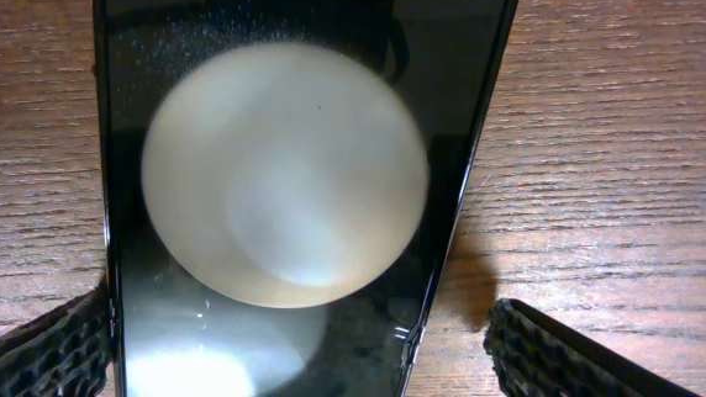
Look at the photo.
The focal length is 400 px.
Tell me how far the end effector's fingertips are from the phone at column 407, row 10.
2.8 inches
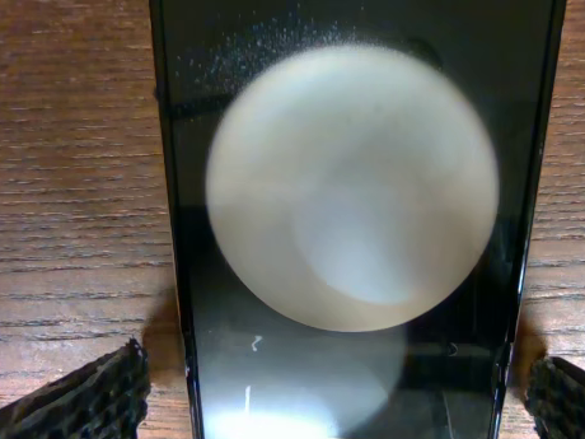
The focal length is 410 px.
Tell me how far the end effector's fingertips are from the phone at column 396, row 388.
0.5 inches
